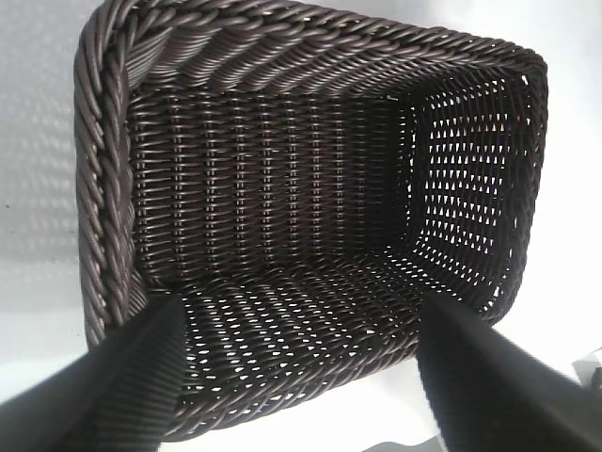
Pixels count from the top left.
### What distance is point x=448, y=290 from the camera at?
34.4 cm

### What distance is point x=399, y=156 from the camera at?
38.1 cm

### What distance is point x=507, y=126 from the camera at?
32.1 cm

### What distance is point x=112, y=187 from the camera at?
17.4 cm

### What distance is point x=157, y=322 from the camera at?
9.8 cm

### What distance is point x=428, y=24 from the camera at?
38.7 cm

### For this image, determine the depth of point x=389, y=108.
36.6 cm

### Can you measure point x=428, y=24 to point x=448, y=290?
20.9 cm

